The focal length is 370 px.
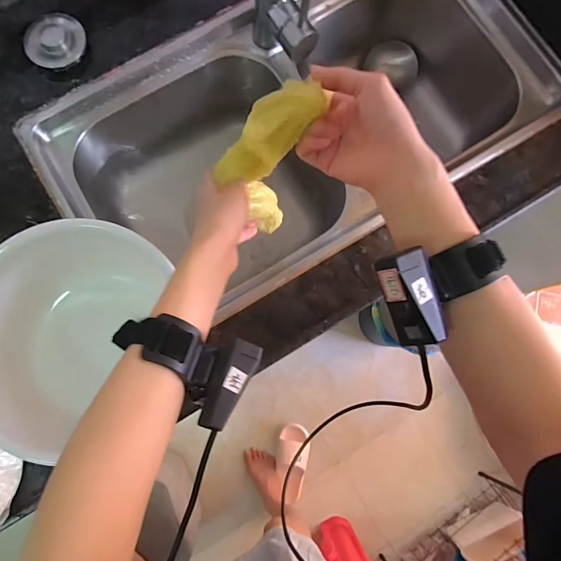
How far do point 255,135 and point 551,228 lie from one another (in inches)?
30.79

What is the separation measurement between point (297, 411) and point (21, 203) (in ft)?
3.38

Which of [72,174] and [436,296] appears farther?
[72,174]

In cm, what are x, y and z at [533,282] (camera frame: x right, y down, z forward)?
(56.8, 1.2, 91.7)

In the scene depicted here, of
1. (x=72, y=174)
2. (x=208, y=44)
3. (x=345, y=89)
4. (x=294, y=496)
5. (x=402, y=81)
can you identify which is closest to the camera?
(x=345, y=89)

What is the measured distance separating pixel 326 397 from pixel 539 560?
3.552ft

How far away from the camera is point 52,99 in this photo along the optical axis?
514 mm

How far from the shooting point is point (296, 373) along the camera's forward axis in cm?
125.1

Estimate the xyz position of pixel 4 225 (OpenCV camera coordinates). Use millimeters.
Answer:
(-377, -73, 480)

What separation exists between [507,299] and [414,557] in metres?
1.20

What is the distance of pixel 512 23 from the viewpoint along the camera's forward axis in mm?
648

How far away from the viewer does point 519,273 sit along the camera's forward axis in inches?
36.58

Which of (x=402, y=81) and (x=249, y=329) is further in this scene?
(x=402, y=81)

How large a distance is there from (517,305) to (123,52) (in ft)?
1.92

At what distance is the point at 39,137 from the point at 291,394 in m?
1.01

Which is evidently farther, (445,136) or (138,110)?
(445,136)

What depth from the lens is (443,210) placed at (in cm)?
29.9

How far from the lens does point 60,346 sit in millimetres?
419

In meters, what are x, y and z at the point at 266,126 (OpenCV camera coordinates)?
(-0.015, -0.130, 0.334)

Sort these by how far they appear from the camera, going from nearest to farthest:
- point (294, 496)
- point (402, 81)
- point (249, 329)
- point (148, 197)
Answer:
point (249, 329), point (148, 197), point (402, 81), point (294, 496)

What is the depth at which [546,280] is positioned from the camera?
89.5 cm

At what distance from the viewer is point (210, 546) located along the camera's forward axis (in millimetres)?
1032

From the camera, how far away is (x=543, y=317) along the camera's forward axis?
1.48 metres
